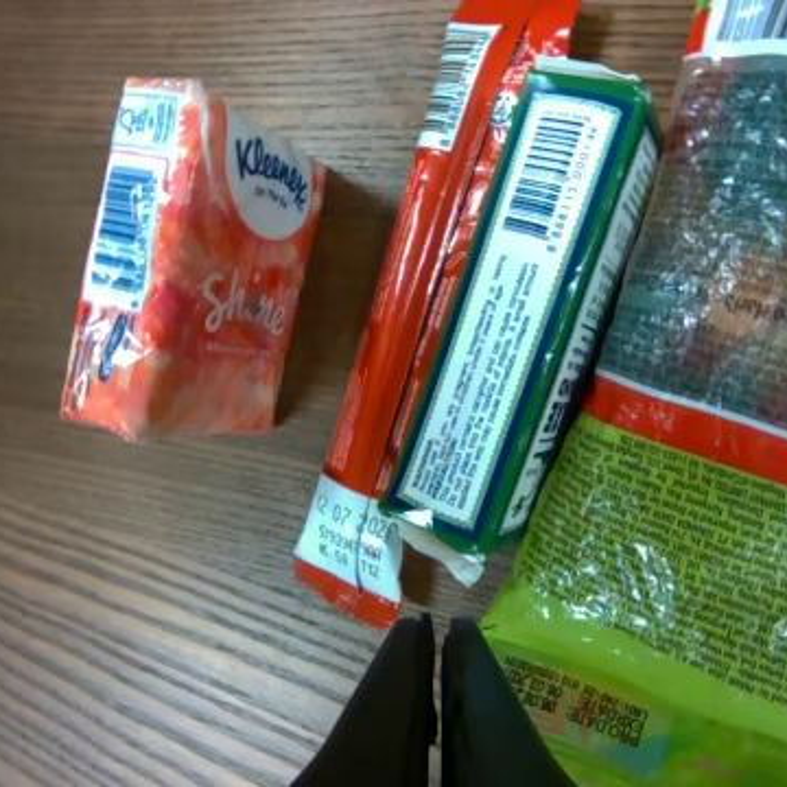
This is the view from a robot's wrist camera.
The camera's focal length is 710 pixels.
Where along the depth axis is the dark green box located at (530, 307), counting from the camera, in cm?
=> ~13.2cm
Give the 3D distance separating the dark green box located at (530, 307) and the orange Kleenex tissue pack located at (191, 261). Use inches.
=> ~2.7in
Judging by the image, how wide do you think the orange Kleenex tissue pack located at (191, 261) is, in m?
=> ~0.048m
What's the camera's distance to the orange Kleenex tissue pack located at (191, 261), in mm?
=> ~143mm
